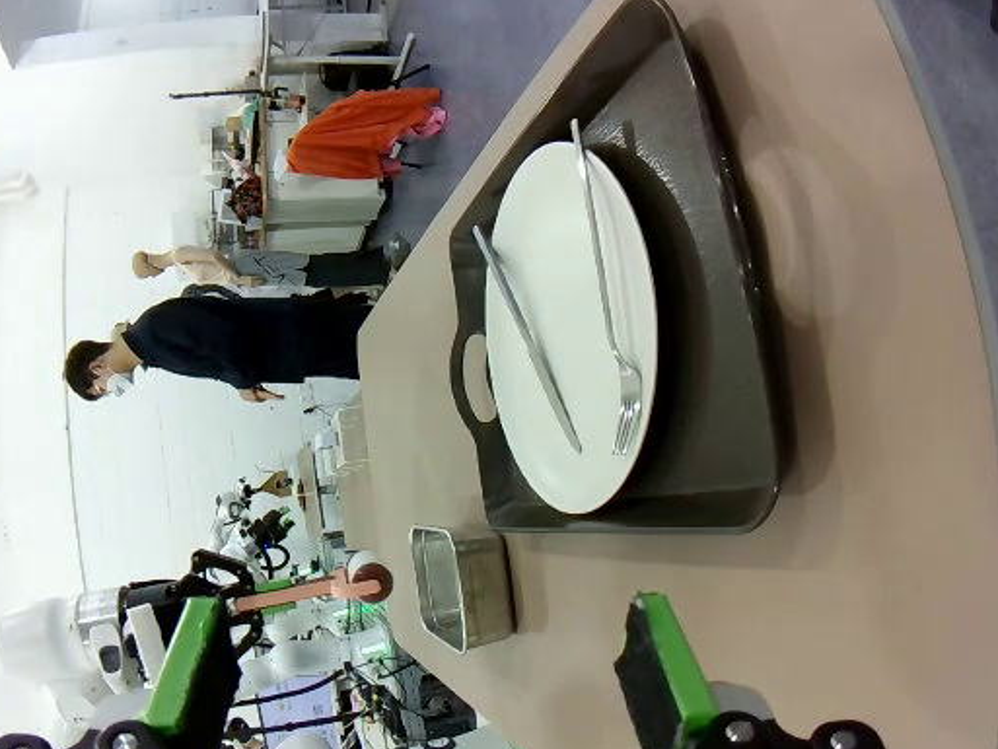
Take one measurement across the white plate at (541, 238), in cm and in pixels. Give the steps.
Physical size ≈ 25.2 cm
Opposite edges: (571, 146), (571, 512)
Size in pixels = 512 − 146 = 366 px
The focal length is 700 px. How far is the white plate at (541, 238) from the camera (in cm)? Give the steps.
Depth = focal length × physical size / size in pixels = 700 × 25.2 / 366 = 48.2 cm
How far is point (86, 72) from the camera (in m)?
3.348
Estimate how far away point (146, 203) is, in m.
4.273
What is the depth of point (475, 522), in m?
0.771
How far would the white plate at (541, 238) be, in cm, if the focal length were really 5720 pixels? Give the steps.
Depth = focal length × physical size / size in pixels = 5720 × 25.2 / 366 = 393.8 cm
